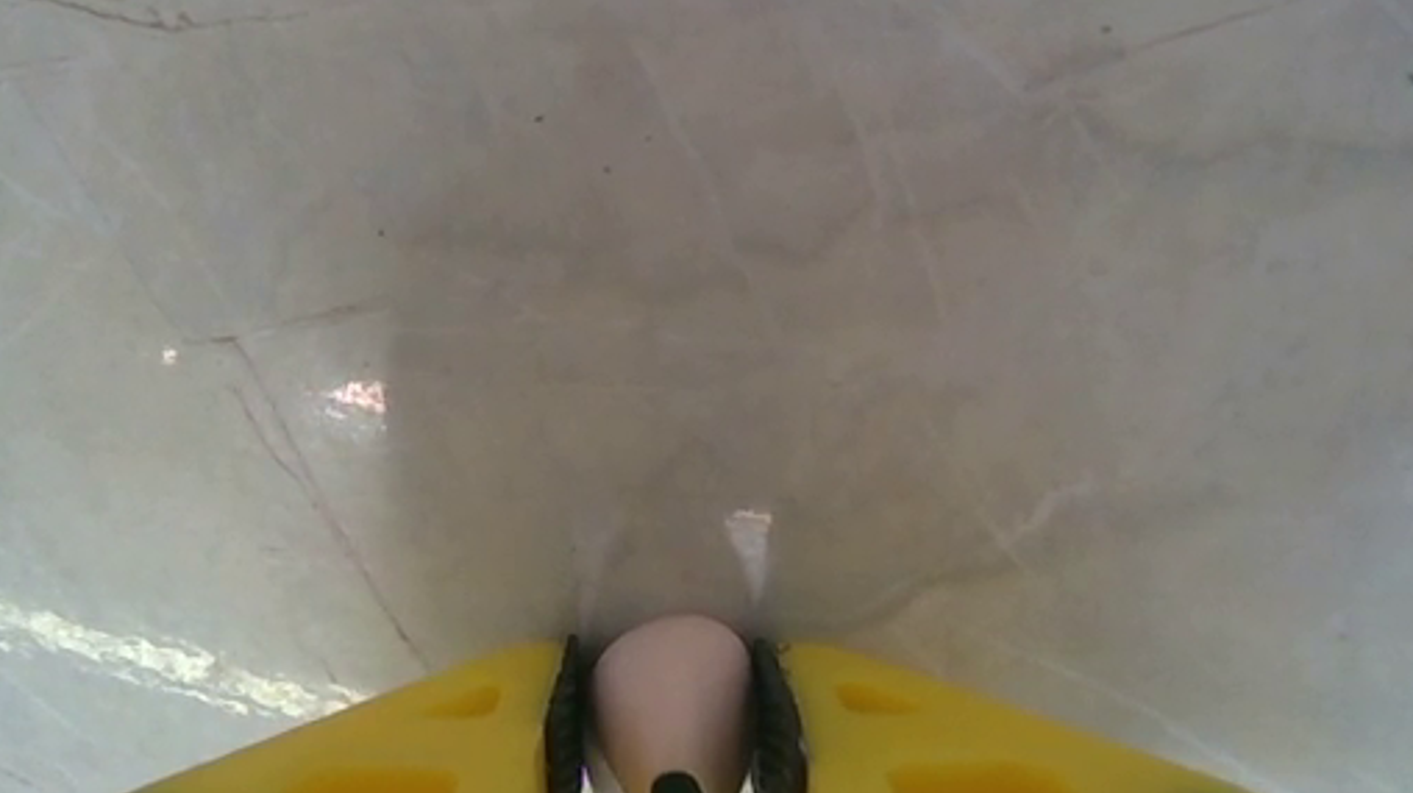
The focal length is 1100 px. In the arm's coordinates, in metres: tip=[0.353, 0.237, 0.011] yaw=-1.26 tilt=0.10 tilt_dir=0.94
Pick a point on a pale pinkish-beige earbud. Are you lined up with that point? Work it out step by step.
Pale pinkish-beige earbud: at (671, 724)
Going straight down, the gripper lands at: (669, 697)
Offset right in the picture ≈ 0.000 m
Offset up in the picture ≈ 0.004 m
Picture right, in the arm's axes = (cos(yaw), sin(yaw)) = (cos(-1.26), sin(-1.26)) = (0.306, -0.952)
Picture up, in the arm's axes = (-sin(yaw), cos(yaw)) = (0.952, 0.306)
Move = offset right × picture right + offset up × picture up = 0.000 × (0.306, -0.952) + 0.004 × (0.952, 0.306) = (0.004, 0.001) m
Target = tip + move = (0.353, 0.237) + (0.004, 0.001) = (0.357, 0.238) m
Length of the move = √(0.004² + 0.001²) = 0.004 m
Lined up (within 0.02 m)? 0.004 < 0.02, so yes
